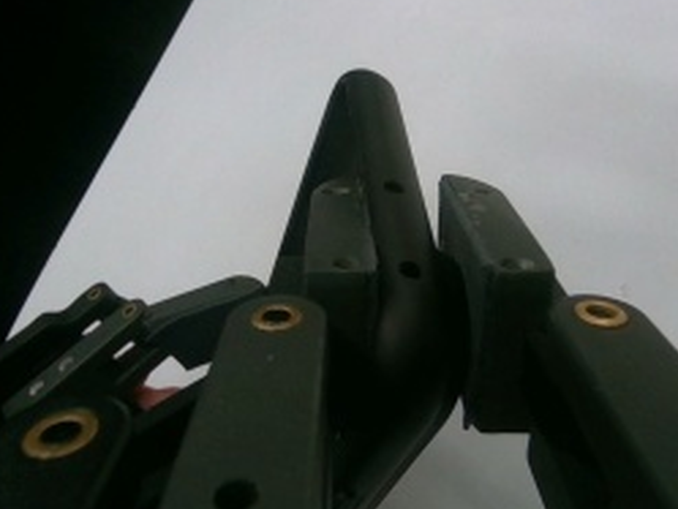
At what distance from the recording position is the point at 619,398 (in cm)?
6.0

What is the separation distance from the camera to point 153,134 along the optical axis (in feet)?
1.453

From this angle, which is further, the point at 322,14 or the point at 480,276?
the point at 322,14

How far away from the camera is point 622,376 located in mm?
63

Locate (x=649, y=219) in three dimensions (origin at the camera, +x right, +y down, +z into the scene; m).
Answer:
(0.105, -0.012, 0.196)

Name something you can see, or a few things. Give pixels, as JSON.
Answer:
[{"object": "case", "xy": [363, 170]}]

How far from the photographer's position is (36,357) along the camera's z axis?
18.3 centimetres

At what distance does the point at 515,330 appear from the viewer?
0.079 meters

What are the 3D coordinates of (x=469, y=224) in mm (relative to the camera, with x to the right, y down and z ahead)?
(20, -5, 91)

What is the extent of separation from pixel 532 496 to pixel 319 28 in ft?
0.923

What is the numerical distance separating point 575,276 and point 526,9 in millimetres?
130

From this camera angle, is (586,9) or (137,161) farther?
(137,161)

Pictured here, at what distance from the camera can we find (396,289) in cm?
8.9

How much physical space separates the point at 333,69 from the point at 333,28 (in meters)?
0.032

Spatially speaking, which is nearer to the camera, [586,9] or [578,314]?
[578,314]

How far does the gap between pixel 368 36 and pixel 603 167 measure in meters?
0.164

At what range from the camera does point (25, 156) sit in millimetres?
885

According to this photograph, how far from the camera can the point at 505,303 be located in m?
0.078
